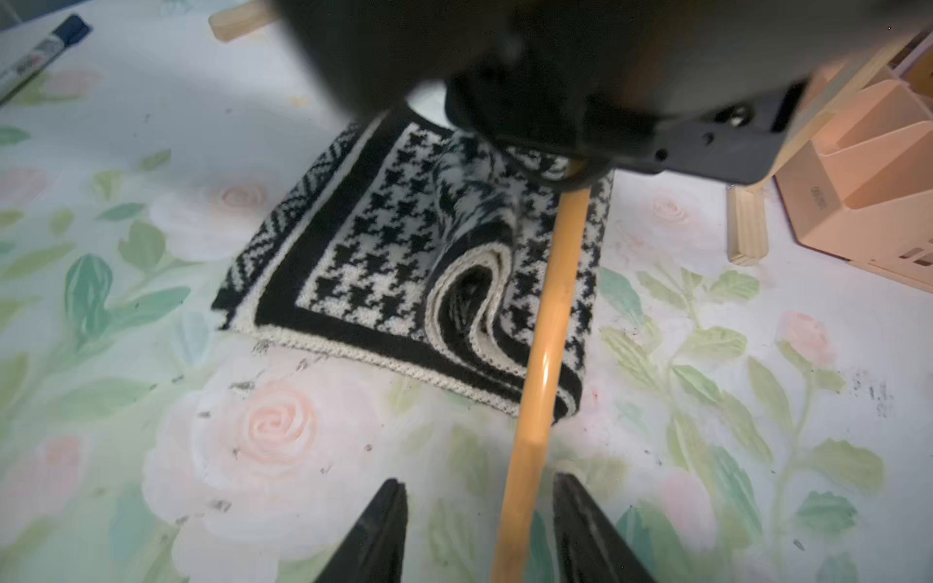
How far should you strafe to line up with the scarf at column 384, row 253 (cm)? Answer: Left by 6.2 cm
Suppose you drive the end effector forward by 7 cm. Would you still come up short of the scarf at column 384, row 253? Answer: Yes
